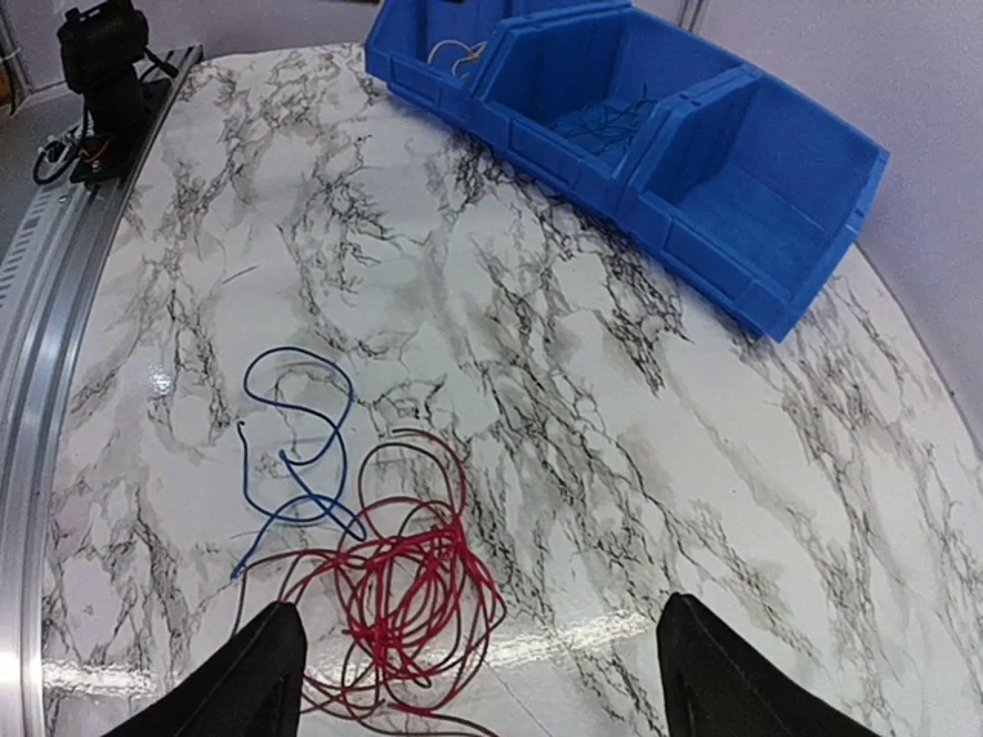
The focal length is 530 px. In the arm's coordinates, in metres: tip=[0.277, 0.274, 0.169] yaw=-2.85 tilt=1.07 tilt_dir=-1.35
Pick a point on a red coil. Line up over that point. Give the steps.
Red coil: at (421, 633)
Where the gripper would land: (442, 665)
Error right in the image ≈ -0.011 m
Error up in the image ≈ 0.016 m
Image right, in the arm's axes = (cos(yaw), sin(yaw)) = (cos(-2.85), sin(-2.85)) = (-0.958, -0.287)
Image up, in the arm's axes = (-sin(yaw), cos(yaw)) = (0.287, -0.958)
Move = error right × image right + error up × image up = -0.011 × (-0.958, -0.287) + 0.016 × (0.287, -0.958) = (0.015, -0.012) m
Goal = tip + move = (0.277, 0.274) + (0.015, -0.012) = (0.292, 0.262) m
Distance to move = √(0.015² + (-0.012)²) = 0.019 m
Lined up to begin with (within 0.02 m)? 0.019 < 0.02, so yes
